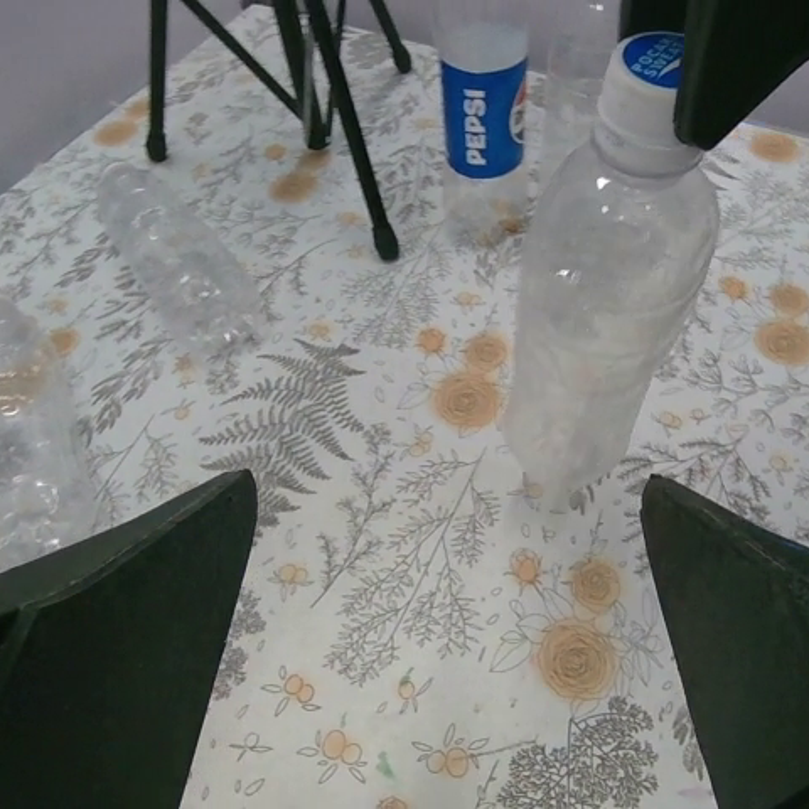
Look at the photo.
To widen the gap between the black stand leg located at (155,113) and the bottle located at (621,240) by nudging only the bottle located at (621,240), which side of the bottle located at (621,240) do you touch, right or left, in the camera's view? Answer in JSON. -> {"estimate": "left"}
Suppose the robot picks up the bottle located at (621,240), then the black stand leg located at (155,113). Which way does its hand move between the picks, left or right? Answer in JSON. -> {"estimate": "left"}
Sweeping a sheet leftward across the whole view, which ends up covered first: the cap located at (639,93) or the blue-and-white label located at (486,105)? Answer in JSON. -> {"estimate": "the cap"}
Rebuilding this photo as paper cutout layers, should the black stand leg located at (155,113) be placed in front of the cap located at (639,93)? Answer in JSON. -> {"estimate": "no"}
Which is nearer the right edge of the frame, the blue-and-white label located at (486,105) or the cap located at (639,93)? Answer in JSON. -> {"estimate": "the cap"}
